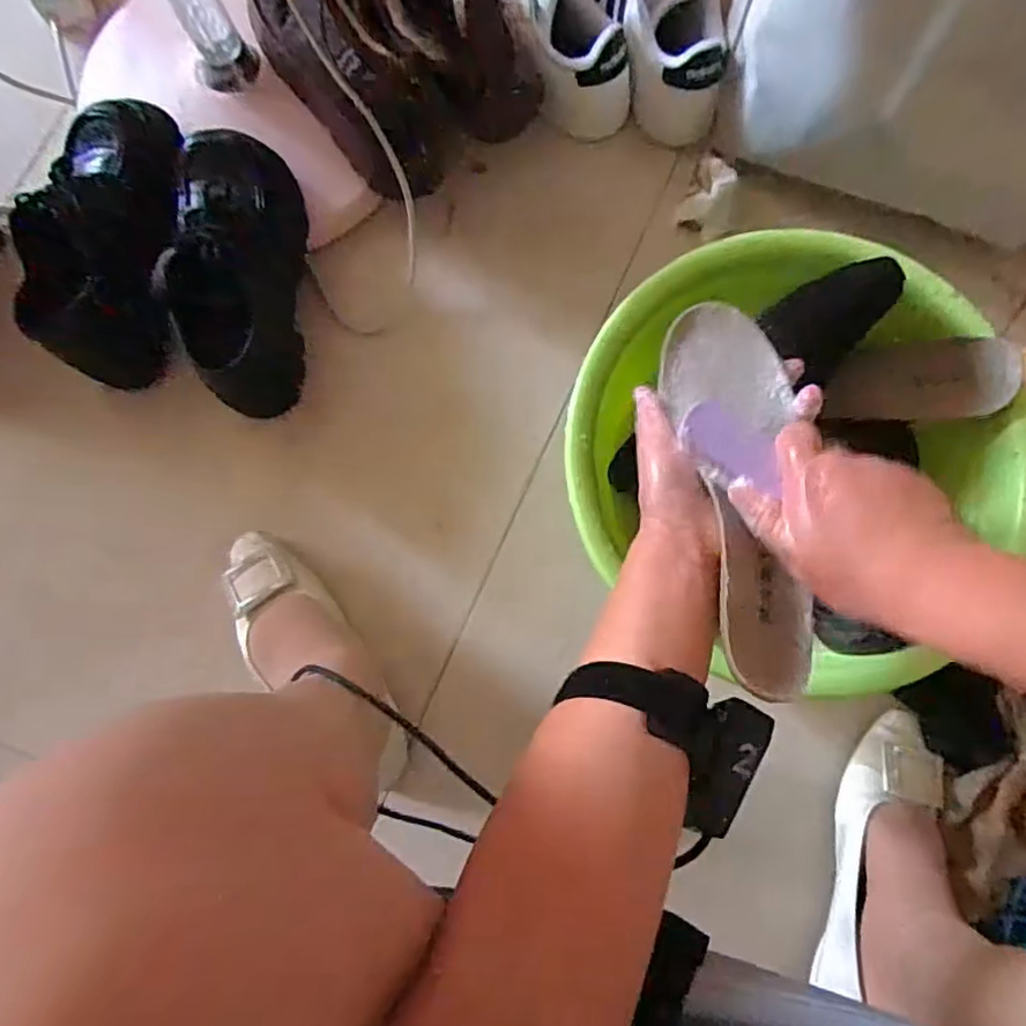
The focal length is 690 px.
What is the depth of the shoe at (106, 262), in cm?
61.1
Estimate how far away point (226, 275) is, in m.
0.57
